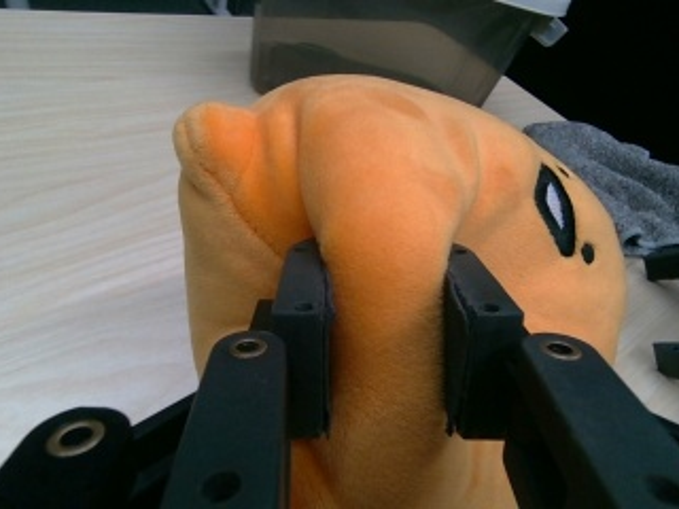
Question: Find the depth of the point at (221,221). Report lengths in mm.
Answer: 109 millimeters from the camera.

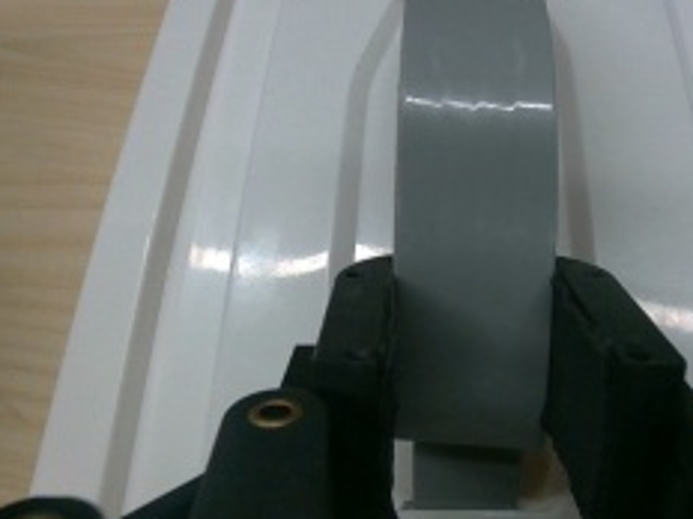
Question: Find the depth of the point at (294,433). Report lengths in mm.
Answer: 67 millimeters from the camera.

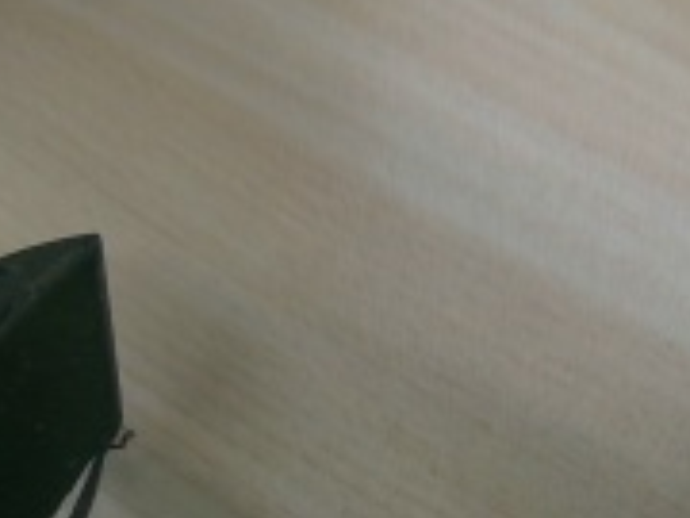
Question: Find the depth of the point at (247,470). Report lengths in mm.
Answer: 109 millimeters from the camera.

